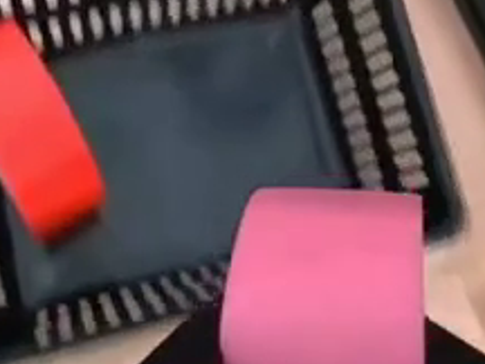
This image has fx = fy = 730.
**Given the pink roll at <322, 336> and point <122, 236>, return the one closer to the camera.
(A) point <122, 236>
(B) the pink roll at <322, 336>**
B

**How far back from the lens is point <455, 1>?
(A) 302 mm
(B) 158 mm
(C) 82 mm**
A

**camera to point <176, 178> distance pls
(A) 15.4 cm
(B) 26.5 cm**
B

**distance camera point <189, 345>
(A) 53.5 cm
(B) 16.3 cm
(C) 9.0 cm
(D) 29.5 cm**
C

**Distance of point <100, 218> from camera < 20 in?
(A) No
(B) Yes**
B

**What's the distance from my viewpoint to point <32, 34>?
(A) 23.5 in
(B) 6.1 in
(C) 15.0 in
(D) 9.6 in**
D

